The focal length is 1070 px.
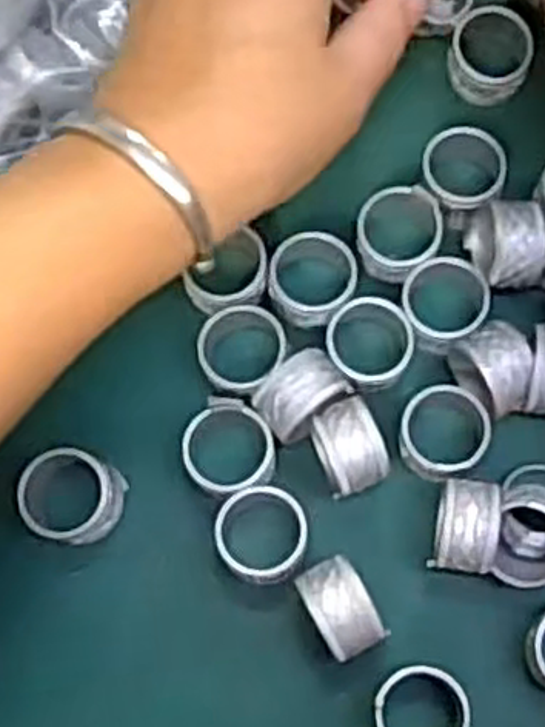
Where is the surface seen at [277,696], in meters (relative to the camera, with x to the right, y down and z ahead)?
(0.001, 0.100, 0.315)

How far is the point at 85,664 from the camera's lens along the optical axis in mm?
323

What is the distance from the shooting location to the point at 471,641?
31.7 cm

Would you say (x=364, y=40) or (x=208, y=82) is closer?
(x=208, y=82)

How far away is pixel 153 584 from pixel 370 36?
17.5cm

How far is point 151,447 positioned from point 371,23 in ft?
0.470

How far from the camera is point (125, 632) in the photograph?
32.5 centimetres

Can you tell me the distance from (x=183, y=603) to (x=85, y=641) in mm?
32

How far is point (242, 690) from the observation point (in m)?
0.317

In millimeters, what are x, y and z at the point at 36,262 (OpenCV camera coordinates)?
(-57, -24, 267)

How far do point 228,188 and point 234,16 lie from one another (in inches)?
1.68

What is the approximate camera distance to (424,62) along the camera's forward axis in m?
0.376

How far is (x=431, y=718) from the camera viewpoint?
12.14 inches

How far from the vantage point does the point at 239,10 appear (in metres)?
0.280

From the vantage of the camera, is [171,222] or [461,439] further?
[461,439]

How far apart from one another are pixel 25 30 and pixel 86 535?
0.148 metres

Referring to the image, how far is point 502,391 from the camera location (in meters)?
0.317

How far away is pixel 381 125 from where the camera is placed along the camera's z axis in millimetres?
371

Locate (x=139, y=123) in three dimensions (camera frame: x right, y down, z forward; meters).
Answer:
(-0.034, -0.061, 0.284)

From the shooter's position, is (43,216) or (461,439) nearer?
(43,216)

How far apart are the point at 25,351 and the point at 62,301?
0.052 feet
